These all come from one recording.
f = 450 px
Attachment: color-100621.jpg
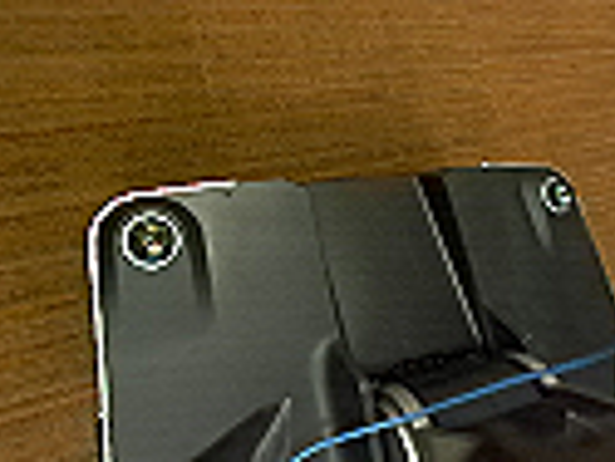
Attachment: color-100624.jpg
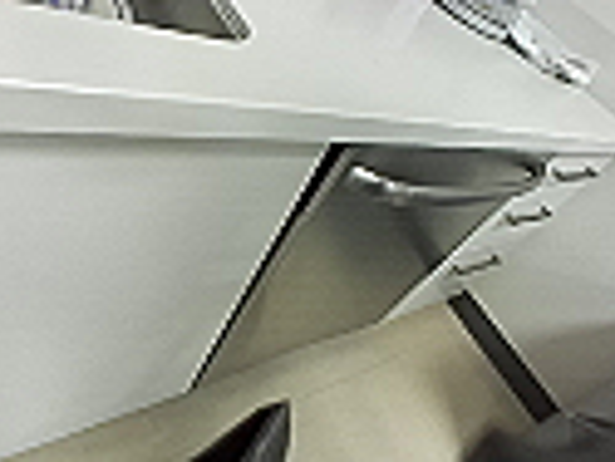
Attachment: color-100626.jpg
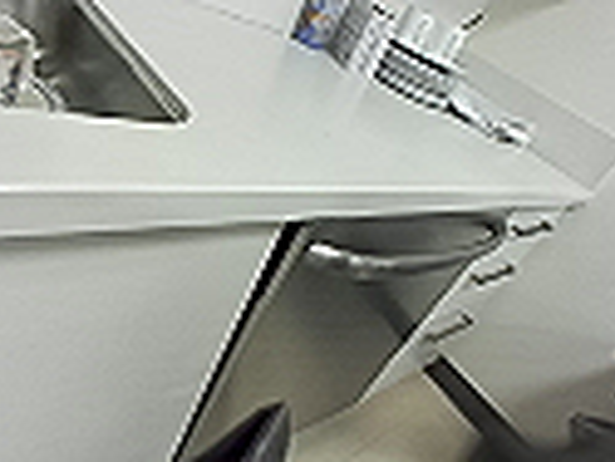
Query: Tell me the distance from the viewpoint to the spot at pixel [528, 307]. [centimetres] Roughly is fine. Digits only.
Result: 140
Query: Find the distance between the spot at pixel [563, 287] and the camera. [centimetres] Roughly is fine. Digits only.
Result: 132
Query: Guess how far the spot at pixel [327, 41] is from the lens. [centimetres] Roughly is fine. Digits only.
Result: 109
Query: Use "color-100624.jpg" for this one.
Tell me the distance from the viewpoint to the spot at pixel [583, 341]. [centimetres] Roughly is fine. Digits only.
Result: 138
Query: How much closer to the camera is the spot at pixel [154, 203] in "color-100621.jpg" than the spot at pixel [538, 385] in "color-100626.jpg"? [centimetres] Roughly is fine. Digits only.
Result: 93
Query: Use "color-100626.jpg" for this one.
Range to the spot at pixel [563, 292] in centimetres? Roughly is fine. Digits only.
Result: 132
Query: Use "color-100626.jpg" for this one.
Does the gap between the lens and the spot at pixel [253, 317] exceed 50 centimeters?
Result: yes
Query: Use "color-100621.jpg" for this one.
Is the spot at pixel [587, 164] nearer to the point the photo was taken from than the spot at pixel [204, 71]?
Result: no
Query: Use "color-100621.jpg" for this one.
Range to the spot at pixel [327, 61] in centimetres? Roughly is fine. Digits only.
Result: 86
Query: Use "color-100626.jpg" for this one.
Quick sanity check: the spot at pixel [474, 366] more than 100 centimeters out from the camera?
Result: yes
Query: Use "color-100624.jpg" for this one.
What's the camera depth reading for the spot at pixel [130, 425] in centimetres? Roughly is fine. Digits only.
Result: 104
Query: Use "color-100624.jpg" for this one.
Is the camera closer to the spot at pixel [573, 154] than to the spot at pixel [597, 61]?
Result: yes
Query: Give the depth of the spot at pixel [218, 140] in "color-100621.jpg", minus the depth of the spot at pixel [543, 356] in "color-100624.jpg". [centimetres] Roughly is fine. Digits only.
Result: -70
